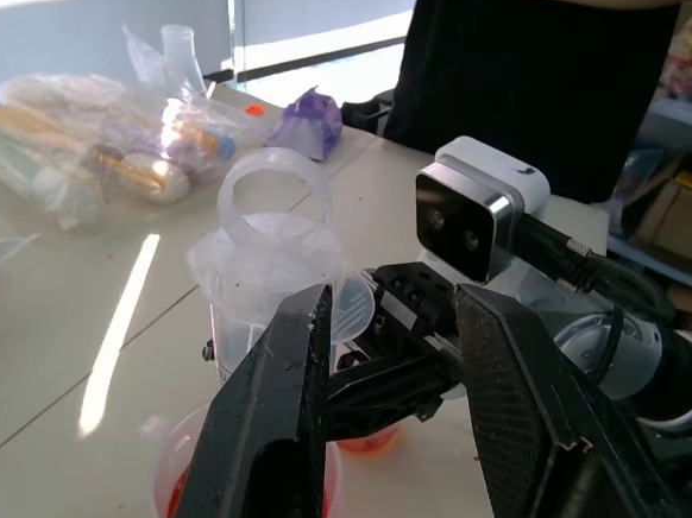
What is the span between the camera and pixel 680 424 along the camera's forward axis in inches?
11.31

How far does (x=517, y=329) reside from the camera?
0.251 feet

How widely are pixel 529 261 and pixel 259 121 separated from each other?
2.035ft

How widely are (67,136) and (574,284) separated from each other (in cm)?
59.8

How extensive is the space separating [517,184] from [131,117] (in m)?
0.569

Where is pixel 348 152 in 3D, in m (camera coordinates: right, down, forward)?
(0.005, -0.177, 0.780)

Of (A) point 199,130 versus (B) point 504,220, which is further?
(A) point 199,130

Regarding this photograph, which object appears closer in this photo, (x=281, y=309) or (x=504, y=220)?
(x=281, y=309)

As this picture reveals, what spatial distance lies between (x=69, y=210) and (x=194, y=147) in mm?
164

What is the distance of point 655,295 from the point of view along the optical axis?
151 mm

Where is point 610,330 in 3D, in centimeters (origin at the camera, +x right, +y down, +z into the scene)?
(14.4, 3.9, 25.2)

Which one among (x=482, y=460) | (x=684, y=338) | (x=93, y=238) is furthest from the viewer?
(x=93, y=238)

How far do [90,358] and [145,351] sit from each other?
0.045m

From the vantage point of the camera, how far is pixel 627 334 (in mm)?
258

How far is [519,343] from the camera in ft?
0.240

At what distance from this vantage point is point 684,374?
273 mm

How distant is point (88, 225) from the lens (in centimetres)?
52.9

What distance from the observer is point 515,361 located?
7.0cm

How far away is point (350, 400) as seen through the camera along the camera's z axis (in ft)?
0.529

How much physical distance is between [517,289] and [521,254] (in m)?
0.056

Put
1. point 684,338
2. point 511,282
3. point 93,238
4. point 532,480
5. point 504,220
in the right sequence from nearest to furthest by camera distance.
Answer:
point 532,480, point 504,220, point 511,282, point 684,338, point 93,238

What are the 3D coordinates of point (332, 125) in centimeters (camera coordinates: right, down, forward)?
(-2.2, -21.6, 75.7)

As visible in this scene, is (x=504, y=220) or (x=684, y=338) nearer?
(x=504, y=220)
